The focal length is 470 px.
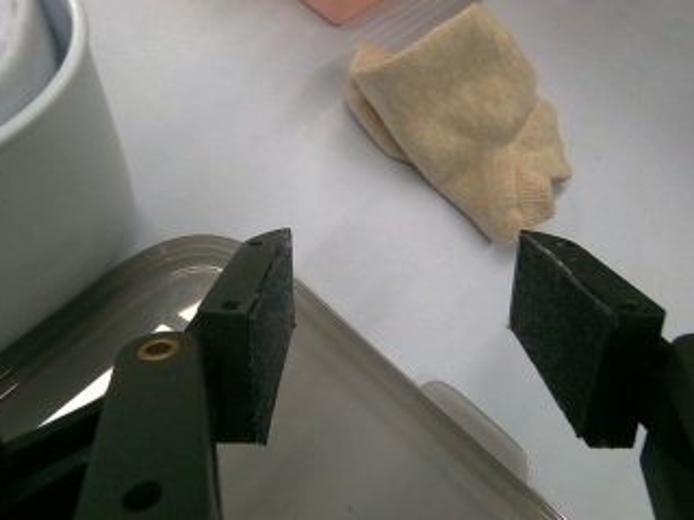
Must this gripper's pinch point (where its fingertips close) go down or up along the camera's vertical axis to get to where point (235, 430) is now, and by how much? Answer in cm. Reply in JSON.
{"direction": "down", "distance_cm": 2.6}

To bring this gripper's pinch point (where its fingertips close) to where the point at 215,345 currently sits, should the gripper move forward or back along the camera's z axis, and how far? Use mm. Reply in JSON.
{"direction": "back", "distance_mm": 37}

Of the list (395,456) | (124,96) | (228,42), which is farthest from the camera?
(228,42)

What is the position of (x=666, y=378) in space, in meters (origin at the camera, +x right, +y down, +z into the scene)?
(0.047, 0.017, 0.068)

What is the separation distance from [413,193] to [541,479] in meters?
0.11

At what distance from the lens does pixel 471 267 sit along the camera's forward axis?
0.588 feet

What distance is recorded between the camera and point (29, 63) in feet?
0.28

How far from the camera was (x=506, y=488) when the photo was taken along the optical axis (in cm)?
14.4

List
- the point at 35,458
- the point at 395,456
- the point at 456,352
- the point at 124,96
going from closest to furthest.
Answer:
the point at 35,458 → the point at 395,456 → the point at 456,352 → the point at 124,96

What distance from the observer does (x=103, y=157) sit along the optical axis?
121 mm

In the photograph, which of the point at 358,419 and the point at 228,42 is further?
the point at 228,42

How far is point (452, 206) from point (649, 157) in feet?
0.36

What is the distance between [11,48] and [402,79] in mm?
115

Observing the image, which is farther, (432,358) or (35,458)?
(432,358)

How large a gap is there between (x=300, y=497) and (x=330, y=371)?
3.7 centimetres

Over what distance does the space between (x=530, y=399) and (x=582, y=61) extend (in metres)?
0.18

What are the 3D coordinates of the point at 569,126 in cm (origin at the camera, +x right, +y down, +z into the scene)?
(10.6, -6.3, 22.1)

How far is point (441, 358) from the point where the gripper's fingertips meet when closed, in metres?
0.06

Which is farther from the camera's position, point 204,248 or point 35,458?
point 204,248

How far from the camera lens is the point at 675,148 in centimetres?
22.7

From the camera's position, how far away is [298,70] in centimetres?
20.5

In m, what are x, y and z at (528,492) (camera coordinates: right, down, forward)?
(0.057, 0.073, 0.145)

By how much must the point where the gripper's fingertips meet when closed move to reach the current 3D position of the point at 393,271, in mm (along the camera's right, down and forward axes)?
(5, 2, 61)

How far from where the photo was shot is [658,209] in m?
0.21

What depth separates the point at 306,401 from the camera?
0.477ft

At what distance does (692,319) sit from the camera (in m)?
0.19

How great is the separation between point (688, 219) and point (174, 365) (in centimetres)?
23.1
